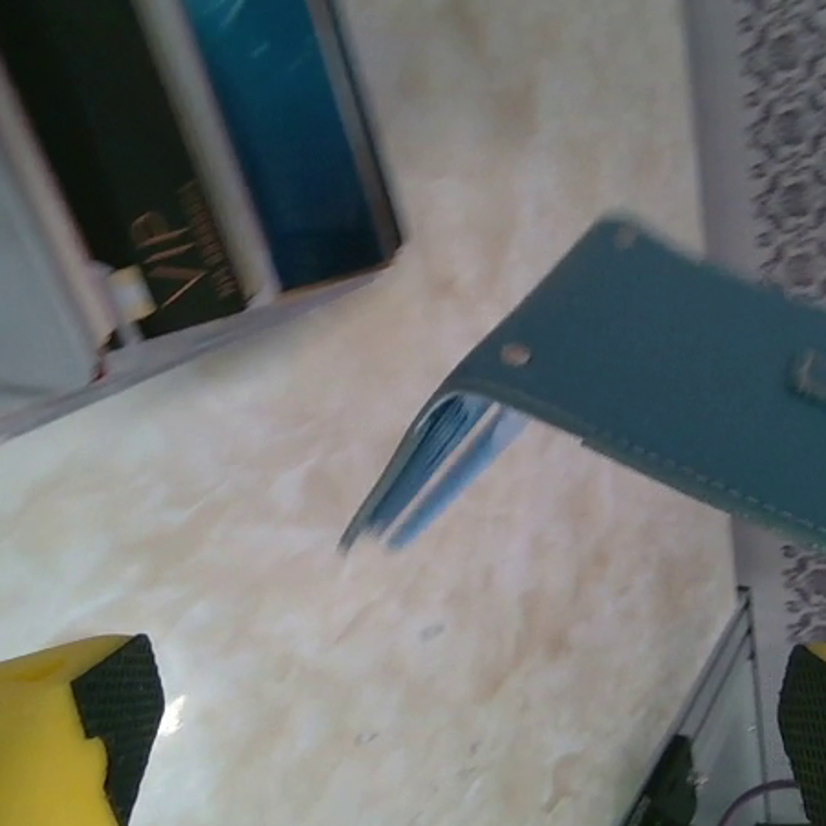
Which direction, right or left, would the blue card at (284, 132) travel in this view if relocated to the gripper's other side?
A. right
B. left
Answer:
A
In the camera's view, would moving the gripper a little to the left bring it sideways nearer to the dark card at (110, 169)?
A. no
B. yes
Answer:
B
After a 180-degree roll of the camera about its lens axis, is the blue card at (284, 132) pictured to the left or right of the dark card at (110, 169)?
A. right
B. left
Answer:
B
